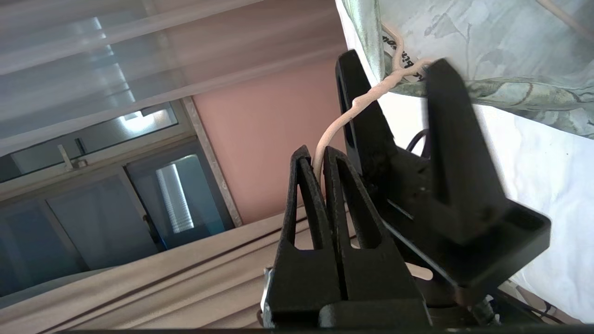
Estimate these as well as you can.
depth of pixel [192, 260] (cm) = 129.4
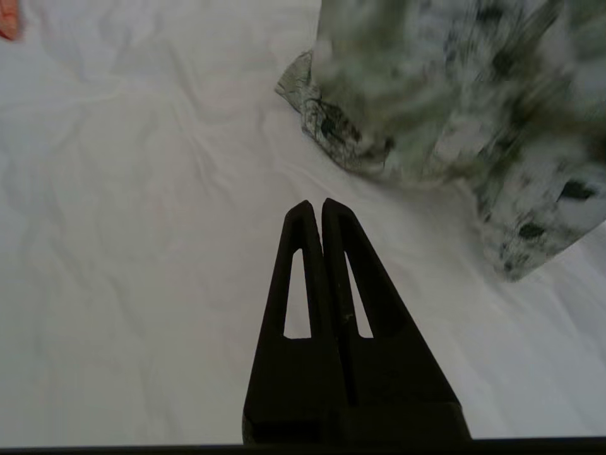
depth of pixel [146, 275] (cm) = 32.6
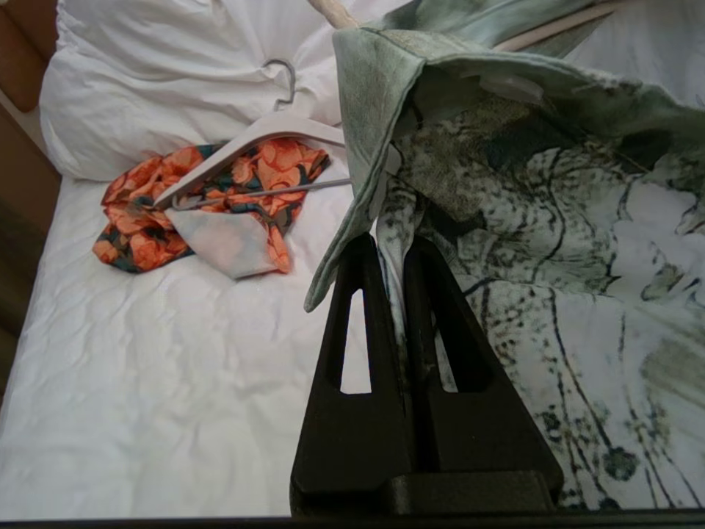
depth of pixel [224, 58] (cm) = 80.0
